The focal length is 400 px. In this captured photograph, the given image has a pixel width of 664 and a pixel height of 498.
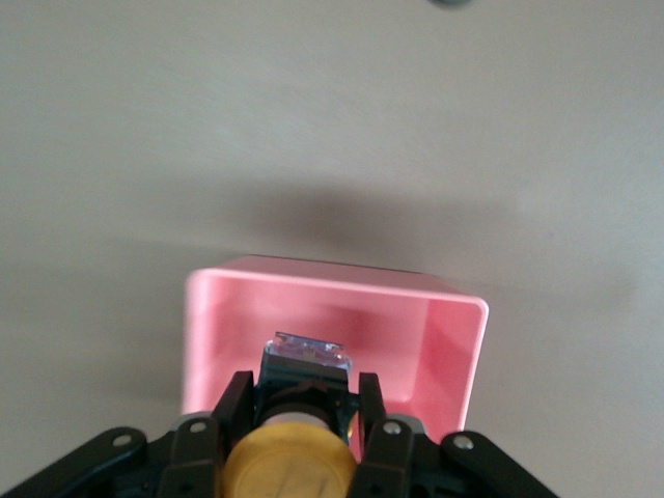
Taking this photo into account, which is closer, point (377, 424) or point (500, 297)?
point (377, 424)

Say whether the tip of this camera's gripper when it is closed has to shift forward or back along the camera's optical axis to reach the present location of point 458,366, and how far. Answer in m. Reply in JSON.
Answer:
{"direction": "forward", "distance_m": 0.052}

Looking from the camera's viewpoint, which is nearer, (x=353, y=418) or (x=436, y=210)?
(x=353, y=418)

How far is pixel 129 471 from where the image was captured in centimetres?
10.2

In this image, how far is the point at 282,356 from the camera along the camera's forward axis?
6.16 inches

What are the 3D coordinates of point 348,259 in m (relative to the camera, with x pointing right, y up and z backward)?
(0.009, -0.006, -0.260)

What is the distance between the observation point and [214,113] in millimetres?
238

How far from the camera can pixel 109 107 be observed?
234 mm

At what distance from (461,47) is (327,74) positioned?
0.082m

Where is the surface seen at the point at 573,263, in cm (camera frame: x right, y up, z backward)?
(16.0, -0.8, -26.7)

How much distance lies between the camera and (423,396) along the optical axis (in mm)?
259

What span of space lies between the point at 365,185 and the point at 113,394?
218 millimetres

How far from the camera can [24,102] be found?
231 mm

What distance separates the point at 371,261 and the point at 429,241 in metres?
0.039

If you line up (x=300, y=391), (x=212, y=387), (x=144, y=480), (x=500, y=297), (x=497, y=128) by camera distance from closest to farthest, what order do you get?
(x=144, y=480) → (x=300, y=391) → (x=212, y=387) → (x=497, y=128) → (x=500, y=297)

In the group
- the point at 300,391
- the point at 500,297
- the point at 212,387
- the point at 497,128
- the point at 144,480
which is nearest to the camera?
the point at 144,480

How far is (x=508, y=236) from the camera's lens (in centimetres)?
26.1

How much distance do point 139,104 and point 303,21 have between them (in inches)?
4.24

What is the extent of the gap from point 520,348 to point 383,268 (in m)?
0.113

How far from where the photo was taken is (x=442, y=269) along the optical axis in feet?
0.865

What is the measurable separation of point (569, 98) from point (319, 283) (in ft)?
0.647

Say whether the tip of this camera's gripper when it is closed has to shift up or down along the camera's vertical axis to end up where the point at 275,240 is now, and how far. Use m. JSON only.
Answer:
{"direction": "up", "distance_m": 0.066}

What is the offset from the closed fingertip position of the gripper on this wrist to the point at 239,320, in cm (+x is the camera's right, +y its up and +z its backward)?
(-5.1, 1.4, -9.8)

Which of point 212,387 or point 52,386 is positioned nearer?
point 212,387

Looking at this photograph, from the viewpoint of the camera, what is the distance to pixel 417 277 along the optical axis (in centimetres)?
24.2

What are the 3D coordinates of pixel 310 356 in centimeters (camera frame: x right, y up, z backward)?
(-1.0, -4.3, -16.3)

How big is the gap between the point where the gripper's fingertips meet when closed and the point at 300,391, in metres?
0.028
